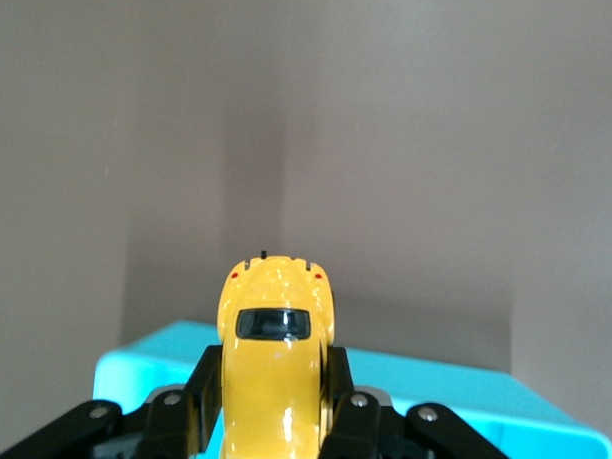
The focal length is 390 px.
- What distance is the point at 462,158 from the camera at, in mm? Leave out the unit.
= 320
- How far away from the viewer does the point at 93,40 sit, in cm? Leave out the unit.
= 32.4
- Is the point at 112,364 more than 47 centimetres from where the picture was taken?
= no
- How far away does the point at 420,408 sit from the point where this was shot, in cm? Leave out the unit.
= 11.0
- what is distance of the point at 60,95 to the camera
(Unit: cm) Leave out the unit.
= 32.8
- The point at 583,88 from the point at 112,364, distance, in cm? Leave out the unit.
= 40.1
